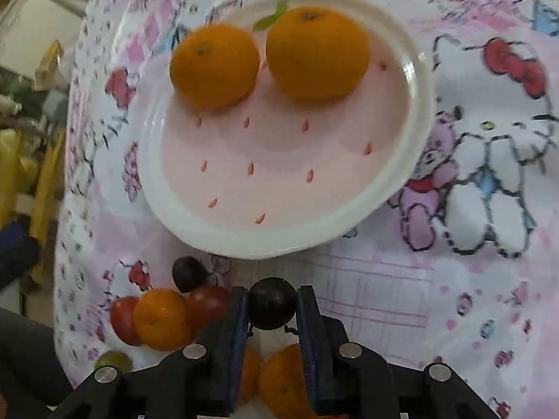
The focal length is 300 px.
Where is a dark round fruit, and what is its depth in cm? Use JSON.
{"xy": [272, 296], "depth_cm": 12.6}
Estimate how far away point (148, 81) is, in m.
0.24
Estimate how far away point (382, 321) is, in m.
0.13
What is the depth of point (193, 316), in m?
0.17
